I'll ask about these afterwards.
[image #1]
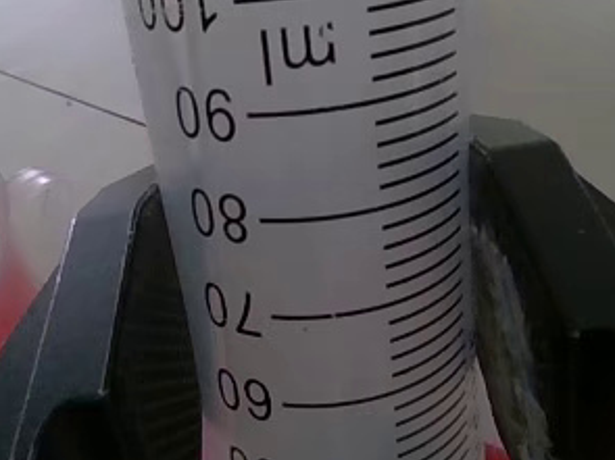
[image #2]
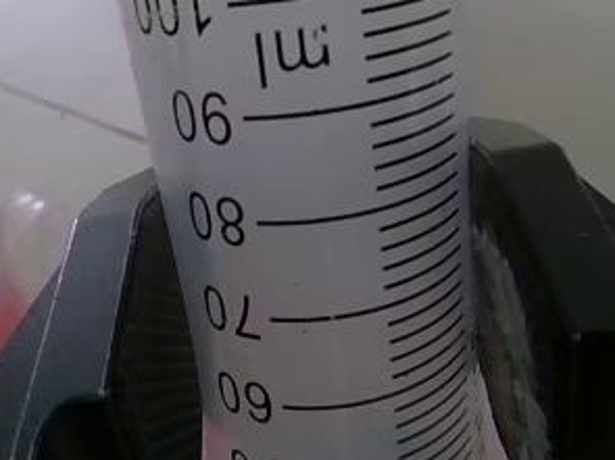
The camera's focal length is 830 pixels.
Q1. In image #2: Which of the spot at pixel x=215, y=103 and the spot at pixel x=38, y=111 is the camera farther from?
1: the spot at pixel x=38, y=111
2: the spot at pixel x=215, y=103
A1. 1: the spot at pixel x=38, y=111

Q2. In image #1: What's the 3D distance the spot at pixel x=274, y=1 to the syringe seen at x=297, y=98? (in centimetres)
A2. 0.9 centimetres

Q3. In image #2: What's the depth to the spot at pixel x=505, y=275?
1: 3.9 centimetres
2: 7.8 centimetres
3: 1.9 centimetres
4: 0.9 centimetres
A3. 2: 7.8 centimetres

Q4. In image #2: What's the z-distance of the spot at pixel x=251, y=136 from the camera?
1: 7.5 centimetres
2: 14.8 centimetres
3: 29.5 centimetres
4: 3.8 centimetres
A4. 1: 7.5 centimetres

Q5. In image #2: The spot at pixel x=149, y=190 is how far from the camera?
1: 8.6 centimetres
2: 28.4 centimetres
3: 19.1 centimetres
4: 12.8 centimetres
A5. 1: 8.6 centimetres

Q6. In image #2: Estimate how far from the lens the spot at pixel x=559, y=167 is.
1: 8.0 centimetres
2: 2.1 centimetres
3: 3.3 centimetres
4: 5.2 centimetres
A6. 1: 8.0 centimetres

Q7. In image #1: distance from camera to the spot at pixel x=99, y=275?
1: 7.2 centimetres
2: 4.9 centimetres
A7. 1: 7.2 centimetres

